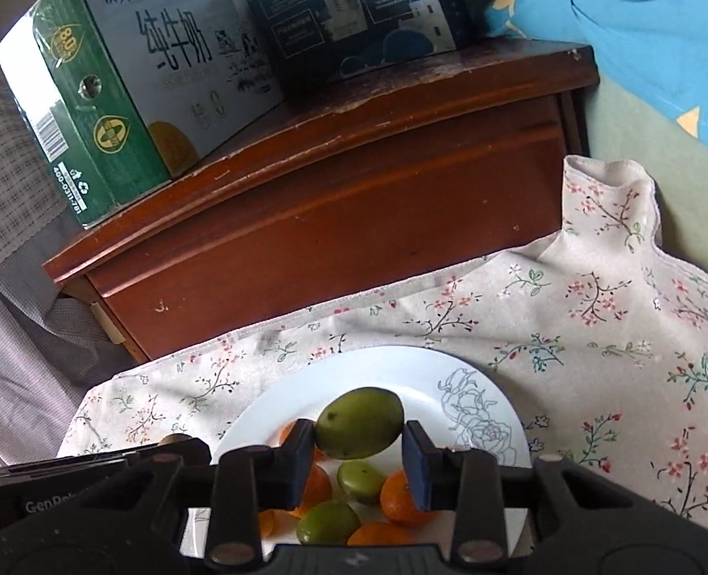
the oval green fruit at pixel 360,423 depth from viewpoint: 0.14 metres
the surface at 33,153 range from camera: 0.52 metres
dist the surface at 319,139 to the oval green fruit at pixel 360,423: 0.19 metres
measured depth of the surface at 394,221: 0.32 metres
